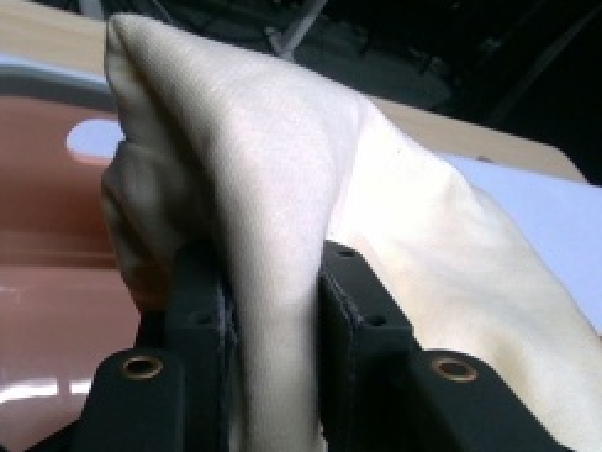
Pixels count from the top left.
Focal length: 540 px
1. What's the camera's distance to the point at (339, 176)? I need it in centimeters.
12.5 centimeters.
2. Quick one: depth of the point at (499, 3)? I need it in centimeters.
268.4 centimeters.
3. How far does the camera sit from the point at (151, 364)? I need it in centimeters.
6.8 centimeters.
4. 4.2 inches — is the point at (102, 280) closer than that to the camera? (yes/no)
No.
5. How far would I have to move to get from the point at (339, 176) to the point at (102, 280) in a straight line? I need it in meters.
0.176 meters.
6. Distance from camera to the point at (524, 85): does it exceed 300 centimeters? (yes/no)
No.
